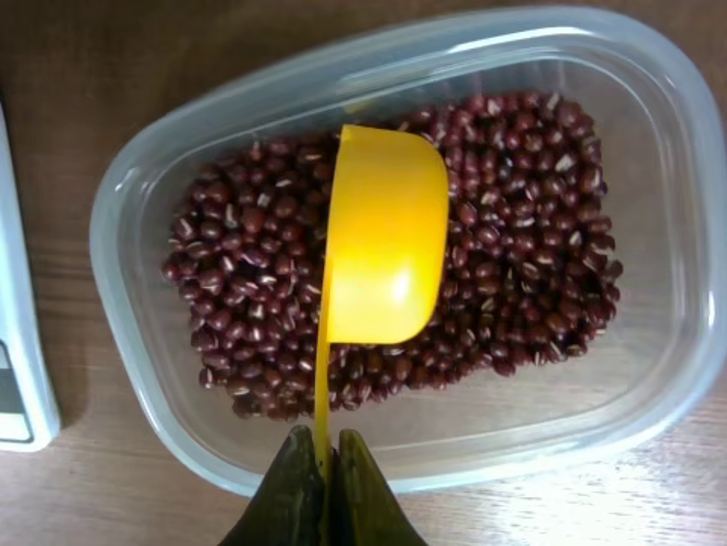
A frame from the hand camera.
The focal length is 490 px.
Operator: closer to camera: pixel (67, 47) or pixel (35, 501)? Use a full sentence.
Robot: For pixel (67, 47) versus pixel (35, 501), closer to the camera is pixel (67, 47).
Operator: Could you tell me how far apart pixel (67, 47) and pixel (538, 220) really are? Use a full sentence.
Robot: distance from pixel (67, 47) to pixel (538, 220) is roughly 0.194 metres
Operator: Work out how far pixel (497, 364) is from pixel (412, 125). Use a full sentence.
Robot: The segment joining pixel (497, 364) and pixel (412, 125) has a length of 0.092 metres.
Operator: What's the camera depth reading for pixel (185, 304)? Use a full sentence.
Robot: The z-distance from the camera to pixel (185, 304) is 0.210 metres.
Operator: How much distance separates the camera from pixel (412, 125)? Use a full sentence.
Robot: Pixel (412, 125) lies at roughly 0.173 metres from the camera.
